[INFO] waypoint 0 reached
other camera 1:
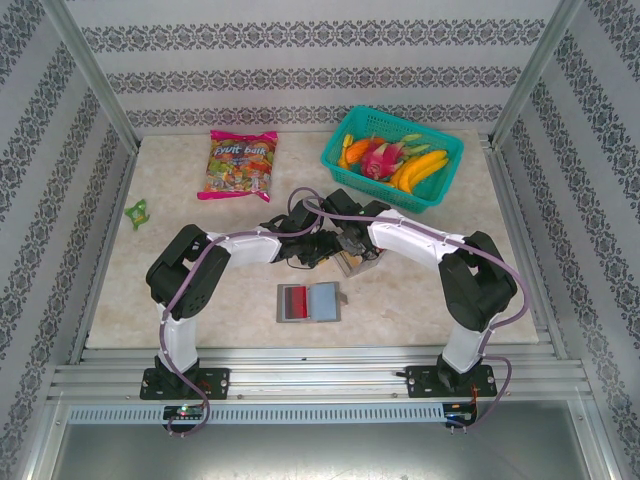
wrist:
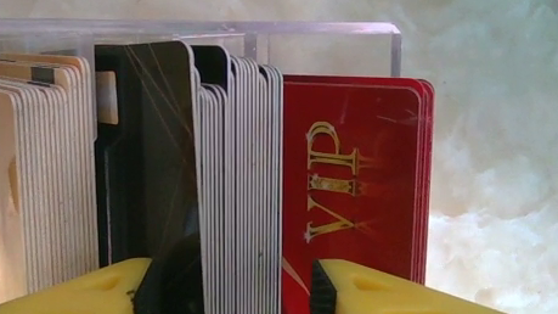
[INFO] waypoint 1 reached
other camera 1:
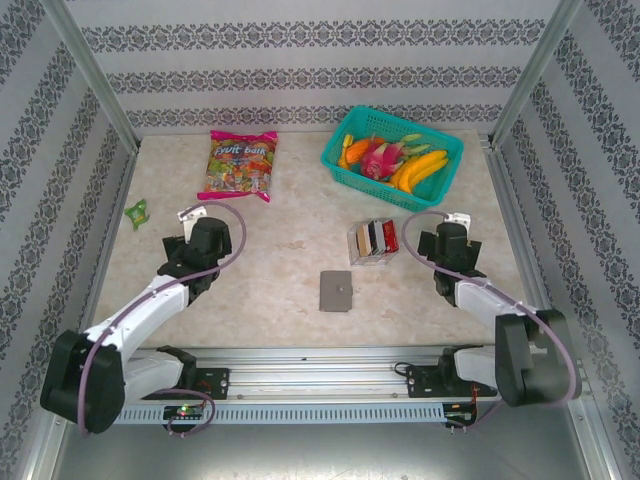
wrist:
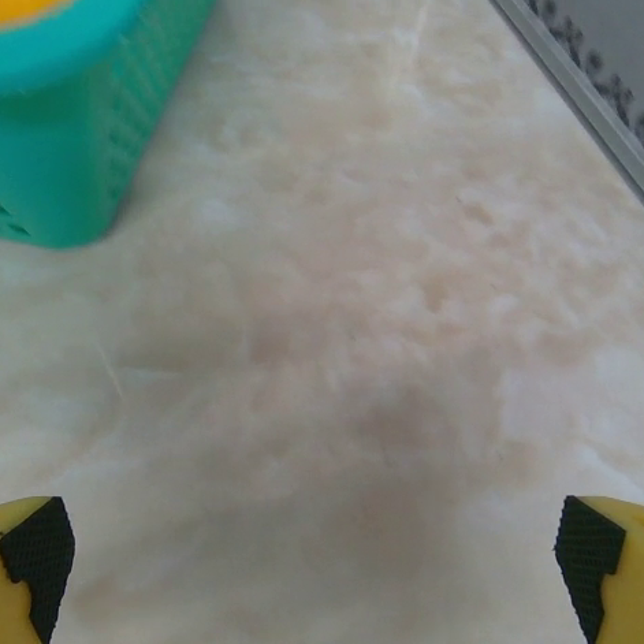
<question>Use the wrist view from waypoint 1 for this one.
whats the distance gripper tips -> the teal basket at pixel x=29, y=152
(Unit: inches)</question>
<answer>~4.5 inches.</answer>
